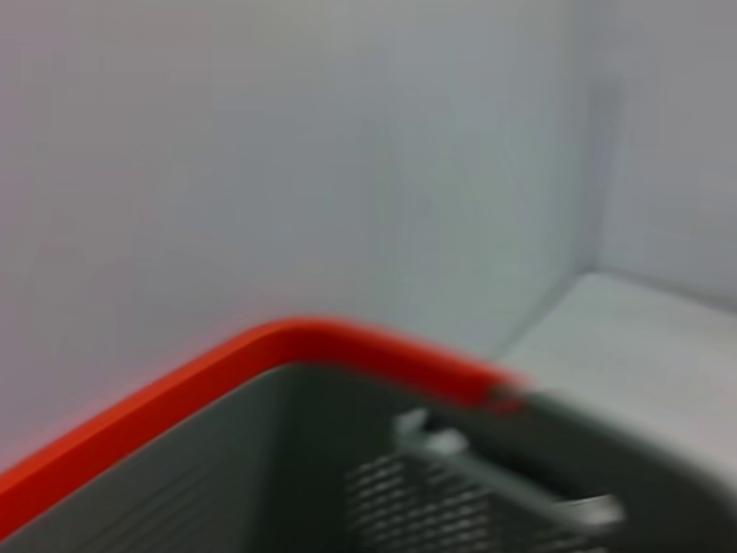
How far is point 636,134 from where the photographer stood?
773 millimetres

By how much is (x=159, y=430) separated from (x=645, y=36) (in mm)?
589

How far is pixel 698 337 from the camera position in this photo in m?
0.731

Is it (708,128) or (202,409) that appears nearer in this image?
(202,409)

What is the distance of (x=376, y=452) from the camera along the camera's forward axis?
439 mm

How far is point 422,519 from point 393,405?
0.076 m

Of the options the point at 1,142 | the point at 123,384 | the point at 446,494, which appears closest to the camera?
the point at 1,142

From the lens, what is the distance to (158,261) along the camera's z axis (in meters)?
0.353

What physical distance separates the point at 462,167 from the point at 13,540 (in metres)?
0.389

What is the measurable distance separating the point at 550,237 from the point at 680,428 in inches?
8.24

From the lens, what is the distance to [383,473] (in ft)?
1.456

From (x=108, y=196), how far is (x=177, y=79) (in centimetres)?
5.9

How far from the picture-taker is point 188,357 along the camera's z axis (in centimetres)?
38.1

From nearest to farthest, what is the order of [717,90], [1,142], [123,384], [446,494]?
[1,142]
[123,384]
[446,494]
[717,90]

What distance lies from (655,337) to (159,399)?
523mm

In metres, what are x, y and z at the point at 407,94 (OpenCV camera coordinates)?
(0.025, -0.115, 0.488)

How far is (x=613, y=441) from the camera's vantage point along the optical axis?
1.131 feet

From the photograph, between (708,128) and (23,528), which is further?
(708,128)

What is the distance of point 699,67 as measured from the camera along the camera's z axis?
715mm

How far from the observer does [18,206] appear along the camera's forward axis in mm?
293

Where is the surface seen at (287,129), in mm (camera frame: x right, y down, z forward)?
(-42, -76, 400)

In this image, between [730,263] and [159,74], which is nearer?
[159,74]

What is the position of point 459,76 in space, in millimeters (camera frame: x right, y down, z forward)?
(62, -137, 531)
